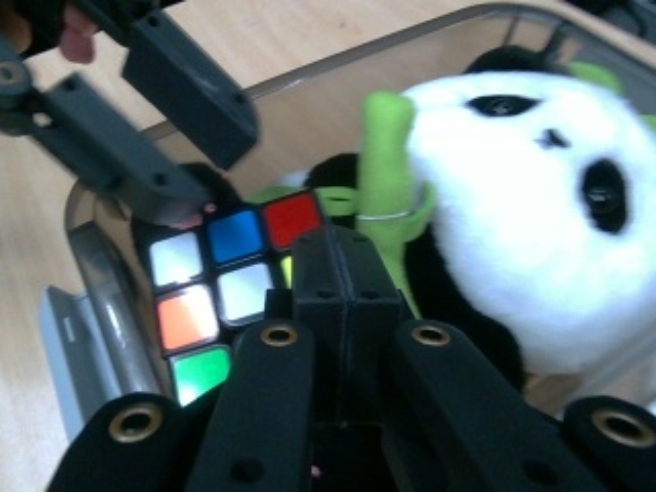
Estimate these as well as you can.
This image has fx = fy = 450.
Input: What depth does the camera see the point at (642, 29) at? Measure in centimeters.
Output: I'd say 156.9 cm.
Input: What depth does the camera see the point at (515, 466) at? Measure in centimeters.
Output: I'd say 4.8 cm.
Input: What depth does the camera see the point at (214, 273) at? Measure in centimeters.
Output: I'd say 10.6 cm.
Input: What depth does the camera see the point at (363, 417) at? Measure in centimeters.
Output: I'd say 8.1 cm.
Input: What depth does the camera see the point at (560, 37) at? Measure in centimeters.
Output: I'd say 21.2 cm.
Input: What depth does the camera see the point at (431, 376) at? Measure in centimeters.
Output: I'd say 6.2 cm.
